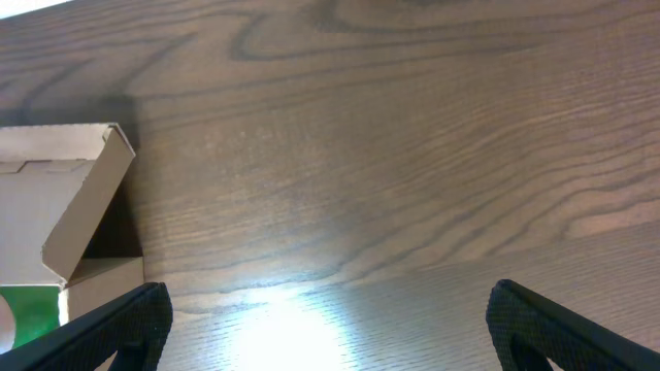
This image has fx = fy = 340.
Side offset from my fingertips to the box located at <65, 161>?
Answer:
The lateral shift required before the jaws line up with the box located at <65, 161> is 10.5 inches left.
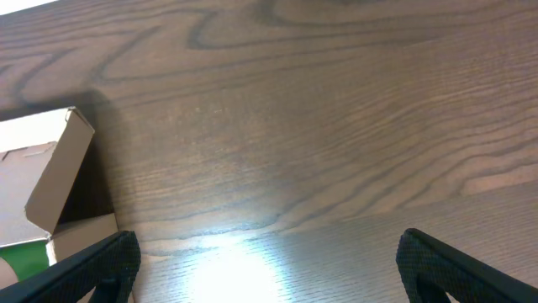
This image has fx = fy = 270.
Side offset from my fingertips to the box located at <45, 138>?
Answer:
The lateral shift required before the jaws line up with the box located at <45, 138> is 10.1 inches left.
